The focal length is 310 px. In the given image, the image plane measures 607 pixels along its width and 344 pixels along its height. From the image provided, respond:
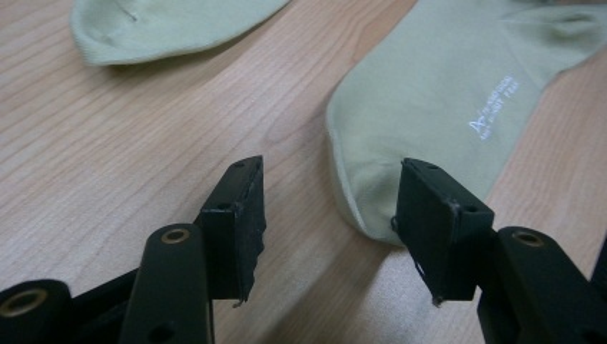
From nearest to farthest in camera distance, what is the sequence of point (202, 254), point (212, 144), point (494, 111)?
point (202, 254), point (212, 144), point (494, 111)

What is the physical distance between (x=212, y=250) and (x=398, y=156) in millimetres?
69

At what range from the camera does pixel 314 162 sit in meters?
0.12

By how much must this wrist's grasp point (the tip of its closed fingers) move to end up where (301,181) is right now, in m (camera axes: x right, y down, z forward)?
(-0.011, -0.003, 0.001)

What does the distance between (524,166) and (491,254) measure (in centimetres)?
8.6

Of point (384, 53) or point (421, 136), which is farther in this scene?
point (384, 53)

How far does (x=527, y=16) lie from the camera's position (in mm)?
168

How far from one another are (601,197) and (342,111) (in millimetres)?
118

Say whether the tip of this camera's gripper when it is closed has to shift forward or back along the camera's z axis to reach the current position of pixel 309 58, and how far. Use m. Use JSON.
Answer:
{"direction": "forward", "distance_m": 0.025}

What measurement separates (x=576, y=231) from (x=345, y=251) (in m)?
0.10

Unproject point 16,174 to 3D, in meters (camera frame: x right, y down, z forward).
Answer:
(-0.093, 0.001, 0.100)

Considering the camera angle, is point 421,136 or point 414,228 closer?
point 414,228

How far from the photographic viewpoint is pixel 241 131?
118 mm

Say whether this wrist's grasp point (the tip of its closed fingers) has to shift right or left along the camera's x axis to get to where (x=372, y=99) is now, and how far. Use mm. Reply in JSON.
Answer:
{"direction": "right", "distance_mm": 18}

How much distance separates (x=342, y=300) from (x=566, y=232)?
95mm

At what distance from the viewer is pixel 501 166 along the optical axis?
0.417ft

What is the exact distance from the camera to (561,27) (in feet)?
0.53

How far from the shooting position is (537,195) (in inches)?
4.97

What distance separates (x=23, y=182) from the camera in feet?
0.33

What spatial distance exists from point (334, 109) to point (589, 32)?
15.2 cm

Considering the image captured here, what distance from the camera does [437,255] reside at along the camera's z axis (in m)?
0.07

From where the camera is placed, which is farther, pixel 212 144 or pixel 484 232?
pixel 212 144

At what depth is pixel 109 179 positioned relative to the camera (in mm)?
104

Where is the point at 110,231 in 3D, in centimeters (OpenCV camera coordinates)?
(-6.0, 1.9, 9.7)

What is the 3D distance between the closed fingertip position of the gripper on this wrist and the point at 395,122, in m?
0.04

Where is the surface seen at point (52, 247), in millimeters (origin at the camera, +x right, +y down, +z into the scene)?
(-76, 23, 93)

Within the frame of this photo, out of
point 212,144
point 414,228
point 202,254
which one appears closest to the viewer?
point 202,254
